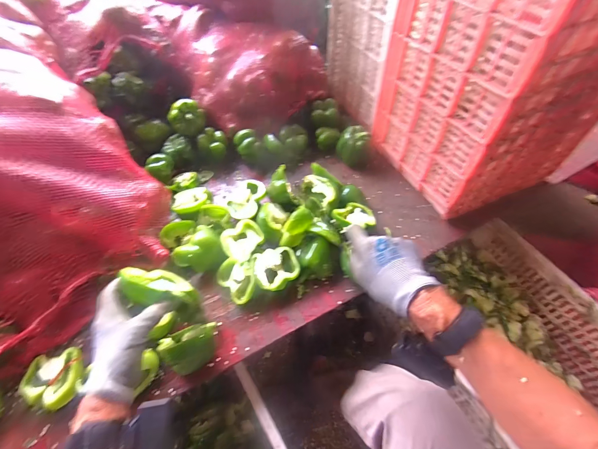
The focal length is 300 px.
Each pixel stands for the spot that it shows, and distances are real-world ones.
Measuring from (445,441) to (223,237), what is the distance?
0.468 meters

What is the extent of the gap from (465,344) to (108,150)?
64.7cm

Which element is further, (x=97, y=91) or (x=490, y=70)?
(x=97, y=91)

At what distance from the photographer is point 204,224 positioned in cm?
61.8

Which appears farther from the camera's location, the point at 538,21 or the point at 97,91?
the point at 97,91

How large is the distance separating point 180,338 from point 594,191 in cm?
131.1

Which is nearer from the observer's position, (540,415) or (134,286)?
(540,415)

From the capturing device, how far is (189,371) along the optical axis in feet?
1.484

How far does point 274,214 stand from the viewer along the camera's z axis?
2.026 feet

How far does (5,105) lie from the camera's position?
482mm

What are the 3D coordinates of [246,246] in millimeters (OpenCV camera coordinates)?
(-102, 43, 573)

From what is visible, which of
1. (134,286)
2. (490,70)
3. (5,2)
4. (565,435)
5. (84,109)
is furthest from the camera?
(5,2)

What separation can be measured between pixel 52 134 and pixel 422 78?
2.199 ft

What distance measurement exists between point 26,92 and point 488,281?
41.23 inches

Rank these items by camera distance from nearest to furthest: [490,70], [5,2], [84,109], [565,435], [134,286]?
1. [565,435]
2. [134,286]
3. [490,70]
4. [84,109]
5. [5,2]

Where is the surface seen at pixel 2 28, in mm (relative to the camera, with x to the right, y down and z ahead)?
(-602, -398, 606)

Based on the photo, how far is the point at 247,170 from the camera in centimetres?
78.3

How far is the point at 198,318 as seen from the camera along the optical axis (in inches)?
17.61

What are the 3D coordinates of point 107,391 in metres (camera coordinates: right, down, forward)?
(-0.197, 0.171, 0.306)

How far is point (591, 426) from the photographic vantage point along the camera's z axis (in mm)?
275

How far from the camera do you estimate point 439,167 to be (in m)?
0.623

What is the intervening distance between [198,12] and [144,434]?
100.5 centimetres

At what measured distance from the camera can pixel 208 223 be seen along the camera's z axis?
622 mm
